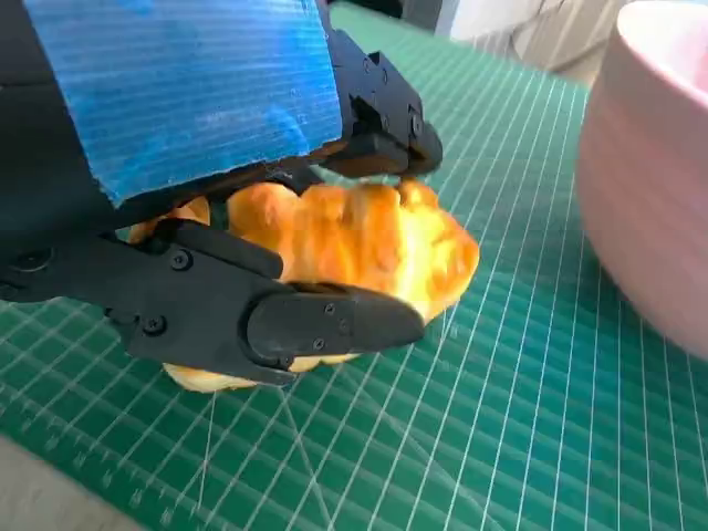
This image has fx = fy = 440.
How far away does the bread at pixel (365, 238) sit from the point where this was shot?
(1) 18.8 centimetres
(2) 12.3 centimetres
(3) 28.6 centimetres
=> 2
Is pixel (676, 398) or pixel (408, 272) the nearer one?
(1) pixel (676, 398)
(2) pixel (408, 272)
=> 2
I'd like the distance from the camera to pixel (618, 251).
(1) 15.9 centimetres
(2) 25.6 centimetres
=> 1
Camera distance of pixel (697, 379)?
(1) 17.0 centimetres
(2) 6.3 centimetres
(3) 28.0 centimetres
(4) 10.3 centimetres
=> 1
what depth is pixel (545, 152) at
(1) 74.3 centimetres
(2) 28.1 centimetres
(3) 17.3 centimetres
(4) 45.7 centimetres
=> 2
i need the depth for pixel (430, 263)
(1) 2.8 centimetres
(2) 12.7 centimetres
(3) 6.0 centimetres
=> 2
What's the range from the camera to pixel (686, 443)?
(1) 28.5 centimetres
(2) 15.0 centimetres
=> 2
